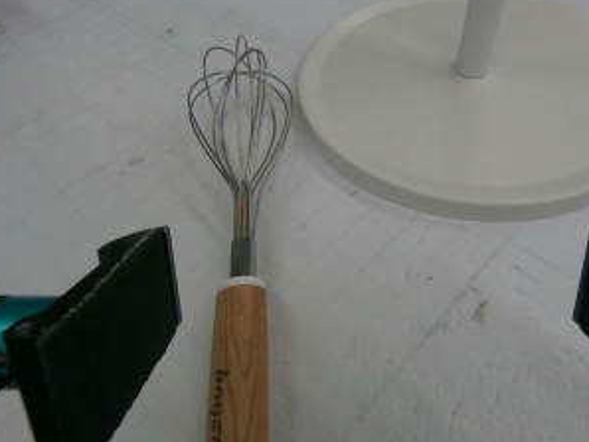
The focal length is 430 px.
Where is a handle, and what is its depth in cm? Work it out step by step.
Pixel: (238, 393)
Edge pixels: (212, 368), (265, 368)
Size in pixels = 265 - 212 = 53 px
Actual size ≈ 1.9 cm
Depth = focal length * actual size / size in pixels = 430 * 1.9 / 53 = 15.4 cm
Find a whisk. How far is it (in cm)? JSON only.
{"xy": [238, 95], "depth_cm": 27.5}
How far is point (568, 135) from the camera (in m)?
0.216
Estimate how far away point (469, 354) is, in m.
0.163
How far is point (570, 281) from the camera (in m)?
0.177
